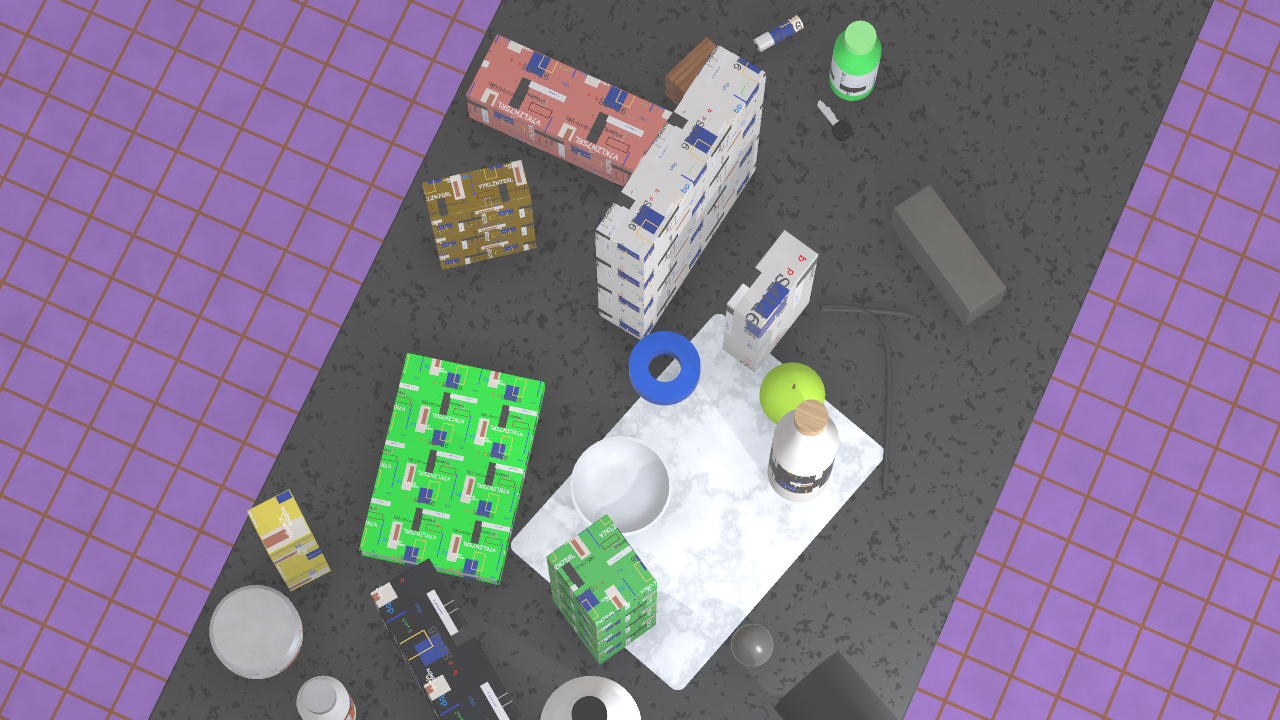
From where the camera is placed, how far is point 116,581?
379.6 centimetres

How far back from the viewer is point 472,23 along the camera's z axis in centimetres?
397.3

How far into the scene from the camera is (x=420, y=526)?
9.817 feet

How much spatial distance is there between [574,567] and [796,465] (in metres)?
0.242

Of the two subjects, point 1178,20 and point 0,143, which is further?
point 0,143

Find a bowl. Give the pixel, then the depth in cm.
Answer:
(621, 484), 302.4 cm

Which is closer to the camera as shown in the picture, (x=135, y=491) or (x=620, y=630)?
(x=620, y=630)

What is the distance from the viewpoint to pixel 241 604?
2964mm

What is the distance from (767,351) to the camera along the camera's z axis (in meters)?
3.036

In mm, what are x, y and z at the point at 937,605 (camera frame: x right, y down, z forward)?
(282, 233, 2999)

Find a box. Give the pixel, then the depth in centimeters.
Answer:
[288,540], 282.5 centimeters

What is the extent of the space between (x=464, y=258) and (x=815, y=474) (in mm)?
417

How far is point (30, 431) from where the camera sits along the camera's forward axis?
12.604 ft

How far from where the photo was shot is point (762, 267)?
290.5 cm

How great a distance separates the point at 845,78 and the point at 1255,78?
1.057m

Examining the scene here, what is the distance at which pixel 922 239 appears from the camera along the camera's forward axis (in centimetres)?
303.1

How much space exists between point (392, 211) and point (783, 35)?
912 millimetres

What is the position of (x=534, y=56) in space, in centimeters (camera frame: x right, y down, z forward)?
(-10.2, -29.4, 306.1)

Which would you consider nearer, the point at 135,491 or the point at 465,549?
the point at 465,549
